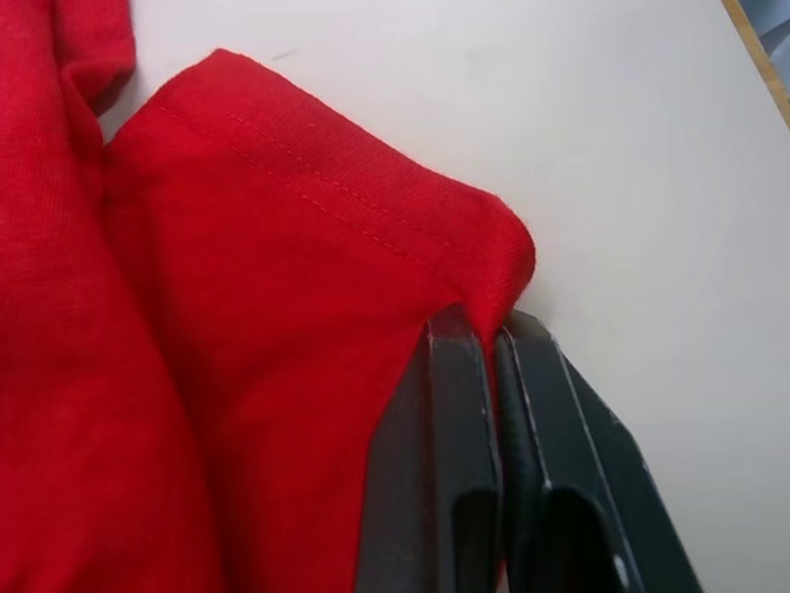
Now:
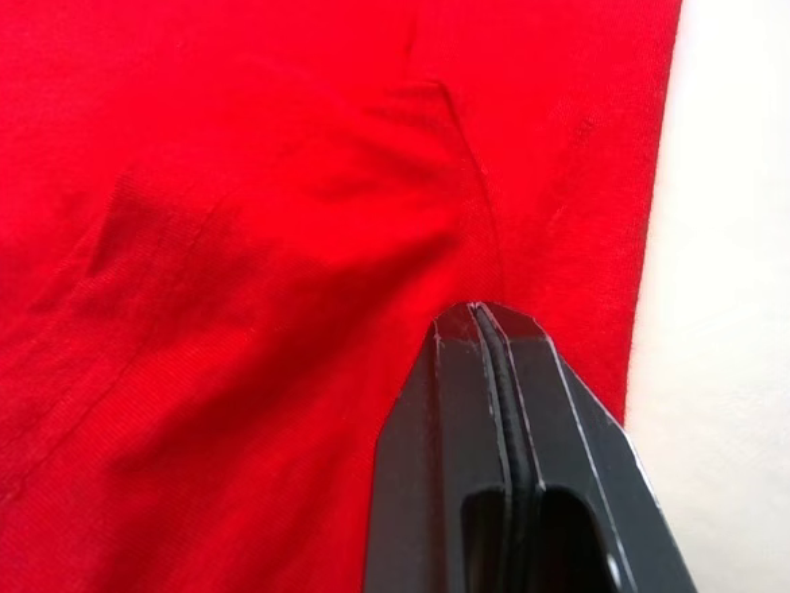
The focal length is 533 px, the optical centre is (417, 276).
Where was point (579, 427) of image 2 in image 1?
on the gripper
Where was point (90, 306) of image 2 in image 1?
out of view
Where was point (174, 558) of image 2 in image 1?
out of view
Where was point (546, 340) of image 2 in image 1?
on the gripper
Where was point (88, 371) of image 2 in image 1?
out of view
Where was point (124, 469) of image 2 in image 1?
out of view
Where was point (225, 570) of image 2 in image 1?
out of view
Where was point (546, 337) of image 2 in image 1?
on the gripper
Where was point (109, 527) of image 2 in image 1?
out of view
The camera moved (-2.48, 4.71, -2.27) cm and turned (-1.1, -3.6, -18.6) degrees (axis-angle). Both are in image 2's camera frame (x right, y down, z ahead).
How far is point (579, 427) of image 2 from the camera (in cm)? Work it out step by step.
Same point in image 1: it moves with the camera, so can't triangulate
Depth by eye ≈ 6.2 cm
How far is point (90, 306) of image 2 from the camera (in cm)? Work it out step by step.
Same point in image 1: out of view, so can't triangulate
Depth by eye ≈ 9.8 cm
